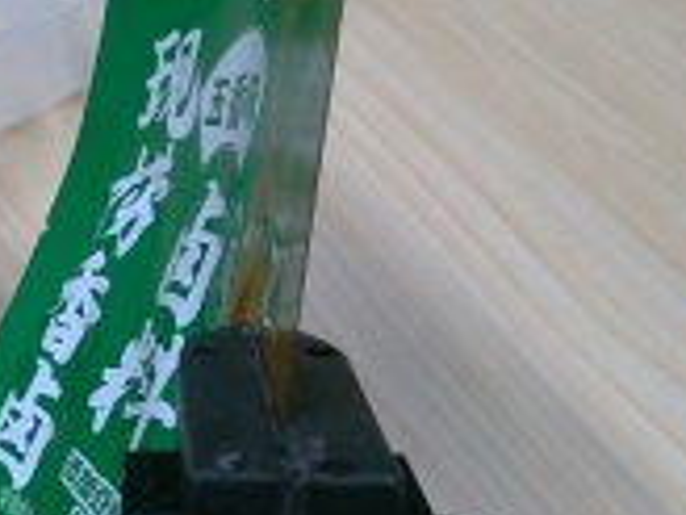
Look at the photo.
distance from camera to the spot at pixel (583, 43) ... 39.6cm.
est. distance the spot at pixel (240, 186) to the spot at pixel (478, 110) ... 25.0cm.
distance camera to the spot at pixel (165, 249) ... 16.1cm.
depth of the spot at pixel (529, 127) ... 36.6cm.
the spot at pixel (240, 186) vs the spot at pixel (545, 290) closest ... The spot at pixel (240, 186).
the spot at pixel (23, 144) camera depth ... 33.8cm.
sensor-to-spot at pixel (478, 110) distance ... 36.9cm.
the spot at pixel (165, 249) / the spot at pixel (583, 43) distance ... 27.8cm.
